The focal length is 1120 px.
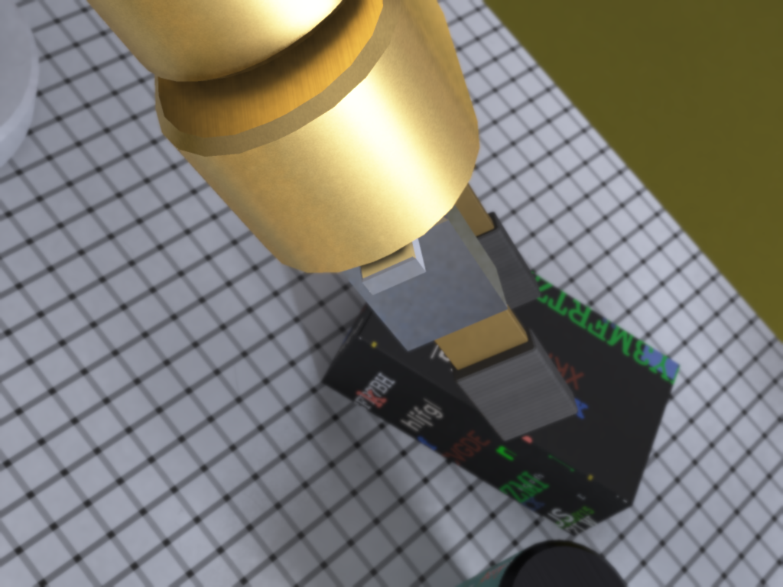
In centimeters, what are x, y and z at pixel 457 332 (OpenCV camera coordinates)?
(1.7, 1.0, 29.0)

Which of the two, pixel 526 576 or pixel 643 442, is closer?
pixel 526 576

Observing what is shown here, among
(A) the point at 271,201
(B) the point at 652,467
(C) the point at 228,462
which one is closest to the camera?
(A) the point at 271,201

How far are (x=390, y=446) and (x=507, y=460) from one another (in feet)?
0.207

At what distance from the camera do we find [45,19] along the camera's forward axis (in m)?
0.635

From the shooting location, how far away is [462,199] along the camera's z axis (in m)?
0.314

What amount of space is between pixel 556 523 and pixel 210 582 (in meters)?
0.191

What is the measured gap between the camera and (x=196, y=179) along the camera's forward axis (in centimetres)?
62.4

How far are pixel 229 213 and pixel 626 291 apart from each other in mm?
253

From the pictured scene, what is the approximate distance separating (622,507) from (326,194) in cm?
39.3

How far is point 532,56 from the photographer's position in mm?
1658

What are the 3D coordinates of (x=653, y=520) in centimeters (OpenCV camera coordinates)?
(14.8, 12.8, 63.1)

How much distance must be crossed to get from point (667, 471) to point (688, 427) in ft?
0.113

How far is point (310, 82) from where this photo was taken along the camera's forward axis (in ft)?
0.665

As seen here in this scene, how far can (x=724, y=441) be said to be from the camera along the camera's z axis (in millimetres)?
673

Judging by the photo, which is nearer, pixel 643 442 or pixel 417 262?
pixel 417 262

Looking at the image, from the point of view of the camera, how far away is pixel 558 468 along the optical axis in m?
0.559

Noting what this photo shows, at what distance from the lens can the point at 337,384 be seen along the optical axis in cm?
58.9

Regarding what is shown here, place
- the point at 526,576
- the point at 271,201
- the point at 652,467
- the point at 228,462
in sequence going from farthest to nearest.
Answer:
the point at 652,467 > the point at 228,462 > the point at 526,576 > the point at 271,201

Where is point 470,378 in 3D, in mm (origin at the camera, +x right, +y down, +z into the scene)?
(21, 23, 301)

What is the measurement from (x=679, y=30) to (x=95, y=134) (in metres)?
1.385

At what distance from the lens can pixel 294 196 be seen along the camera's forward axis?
0.702ft
